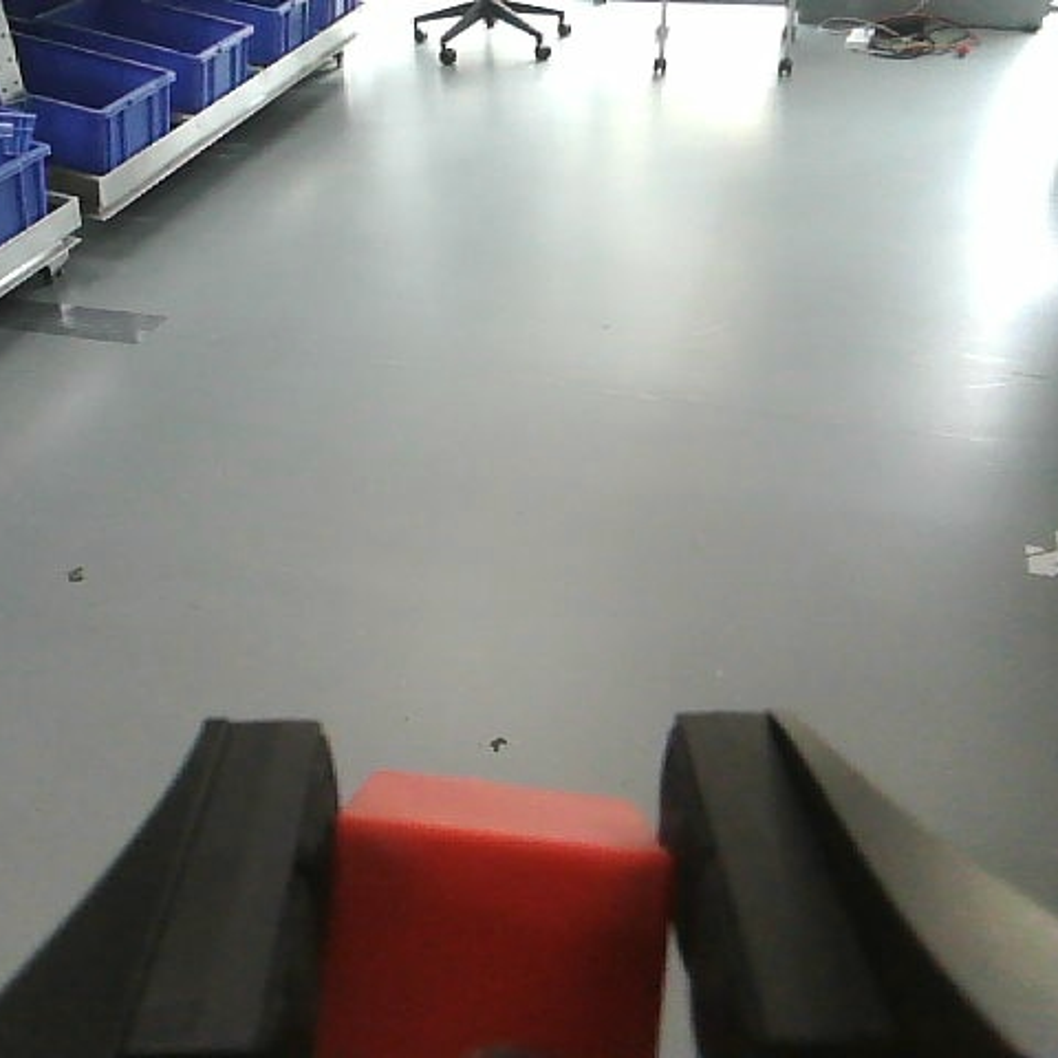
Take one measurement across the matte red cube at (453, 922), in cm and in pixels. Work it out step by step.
True size ≈ 3.3 cm
Opposite edges: (333, 913), (665, 939)
Size in the image = √((665 - 333)² + (939 - 913)²) = 333 px
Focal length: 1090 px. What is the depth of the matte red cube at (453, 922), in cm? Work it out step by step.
Depth = focal length × true size / size in the image = 1090 × 3.3 / 333 = 10.8 cm
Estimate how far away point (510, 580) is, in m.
1.674
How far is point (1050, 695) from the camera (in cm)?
145.0
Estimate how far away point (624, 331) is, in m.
2.326
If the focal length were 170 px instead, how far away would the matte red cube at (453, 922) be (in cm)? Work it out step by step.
Depth = focal length × true size / size in the image = 170 × 3.3 / 333 = 1.7 cm
